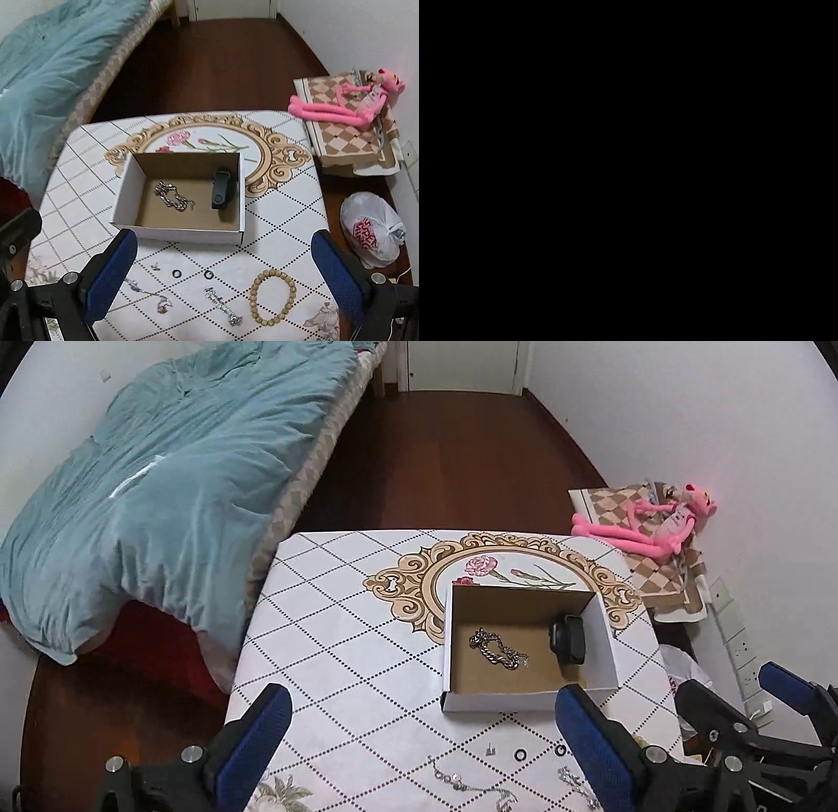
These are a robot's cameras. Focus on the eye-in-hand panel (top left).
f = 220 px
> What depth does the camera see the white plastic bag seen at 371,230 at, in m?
about 0.511 m
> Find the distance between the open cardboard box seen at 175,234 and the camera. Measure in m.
about 0.276 m
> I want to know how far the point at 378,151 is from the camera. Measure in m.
about 0.626 m
